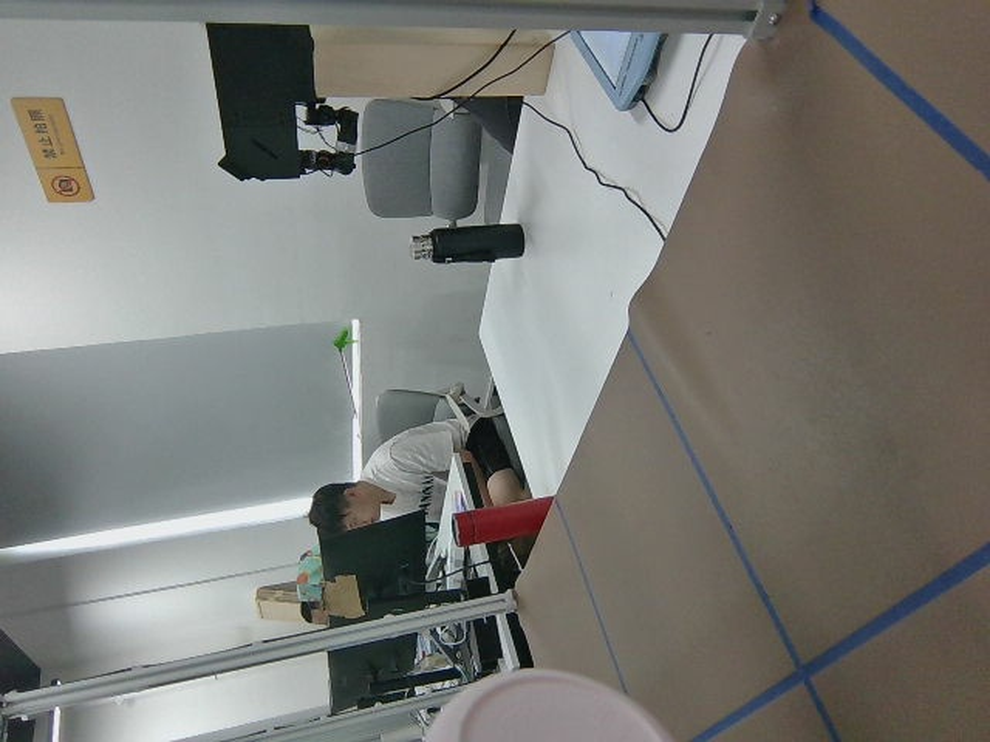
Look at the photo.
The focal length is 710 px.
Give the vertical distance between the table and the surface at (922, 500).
It's 0.0cm up.
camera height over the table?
The camera is at 38.9cm.
